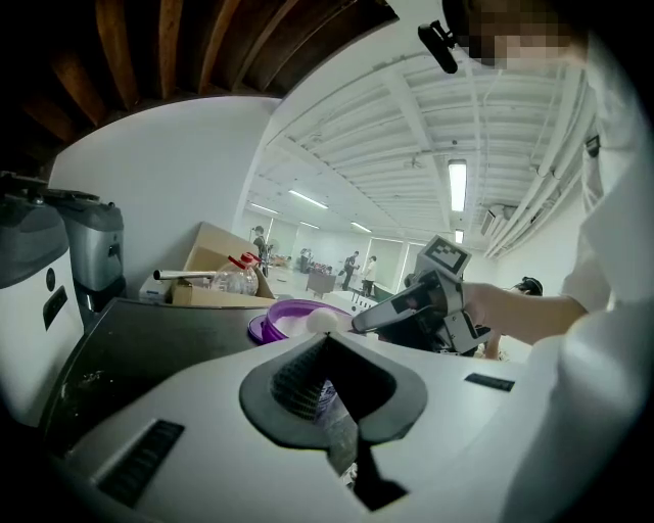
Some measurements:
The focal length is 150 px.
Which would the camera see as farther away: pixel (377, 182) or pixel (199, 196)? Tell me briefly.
Pixel (377, 182) is farther.
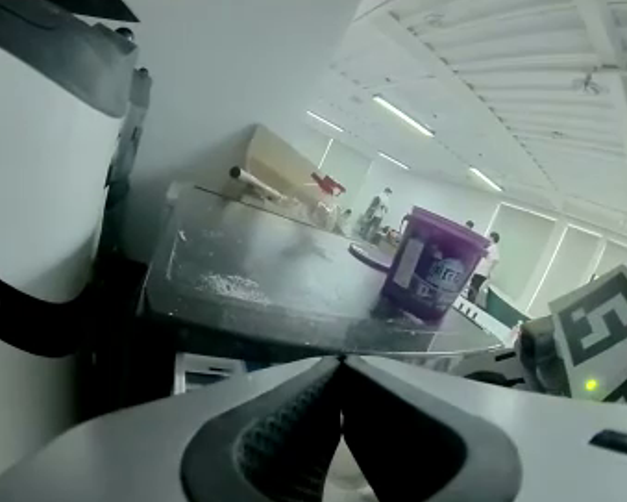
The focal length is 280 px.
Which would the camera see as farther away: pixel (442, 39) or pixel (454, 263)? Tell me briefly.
Pixel (442, 39) is farther.
